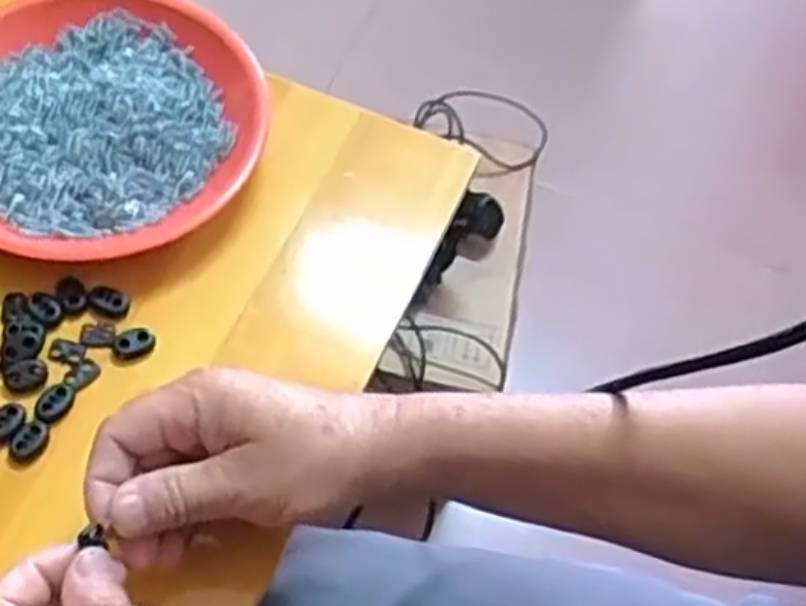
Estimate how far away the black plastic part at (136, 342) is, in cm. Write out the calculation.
Endpoints: (112, 344), (155, 344)
Physical size ≈ 2.2 cm
Size in the image = 155 - 112 = 43 px
Focal length ≈ 950 px
Depth = focal length * physical size / size in the image = 950 * 2.2 / 43 = 48.6 cm
